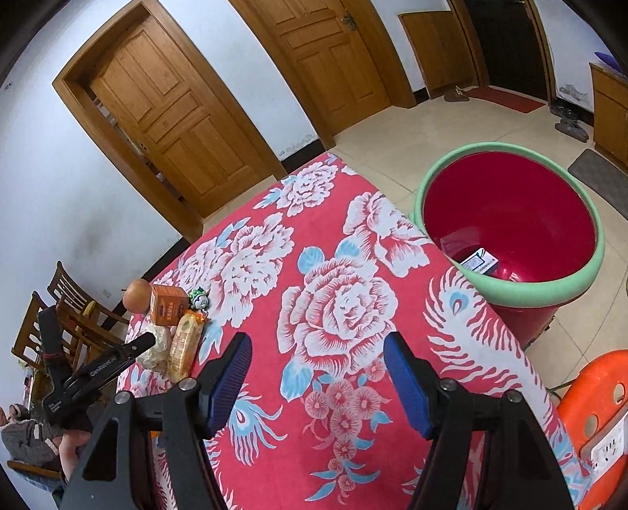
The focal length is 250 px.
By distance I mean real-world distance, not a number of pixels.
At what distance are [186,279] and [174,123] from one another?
1.819 metres

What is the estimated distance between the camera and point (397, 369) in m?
0.091

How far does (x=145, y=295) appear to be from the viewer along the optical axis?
1.257 ft

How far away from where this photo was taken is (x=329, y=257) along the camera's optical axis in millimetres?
251

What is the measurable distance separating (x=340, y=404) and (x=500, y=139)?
161.9cm

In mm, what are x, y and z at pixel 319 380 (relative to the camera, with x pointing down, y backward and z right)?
(96, -170, 4)

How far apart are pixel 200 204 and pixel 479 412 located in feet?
7.630

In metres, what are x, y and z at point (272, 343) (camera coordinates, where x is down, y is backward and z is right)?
(0.081, -0.214, -0.039)

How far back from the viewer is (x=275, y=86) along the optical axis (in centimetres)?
140.7

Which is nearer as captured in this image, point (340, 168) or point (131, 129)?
point (340, 168)

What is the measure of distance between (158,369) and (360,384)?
0.256 metres

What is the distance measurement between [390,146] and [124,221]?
206.7cm

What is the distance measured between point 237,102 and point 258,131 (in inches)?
11.00

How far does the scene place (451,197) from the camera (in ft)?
0.995

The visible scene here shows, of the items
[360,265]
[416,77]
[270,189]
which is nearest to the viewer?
[360,265]

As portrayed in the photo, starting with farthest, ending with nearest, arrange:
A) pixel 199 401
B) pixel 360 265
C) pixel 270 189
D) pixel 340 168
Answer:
1. pixel 270 189
2. pixel 340 168
3. pixel 360 265
4. pixel 199 401

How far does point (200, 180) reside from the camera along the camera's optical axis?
1.902 meters

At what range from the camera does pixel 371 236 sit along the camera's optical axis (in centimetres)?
24.3

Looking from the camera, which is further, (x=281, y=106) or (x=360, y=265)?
(x=281, y=106)

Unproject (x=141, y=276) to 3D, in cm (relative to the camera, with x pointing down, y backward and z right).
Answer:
(17.2, -185.6, -160.4)

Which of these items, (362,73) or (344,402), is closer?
(344,402)

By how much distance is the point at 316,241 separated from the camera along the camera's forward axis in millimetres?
277

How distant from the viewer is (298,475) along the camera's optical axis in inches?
4.82
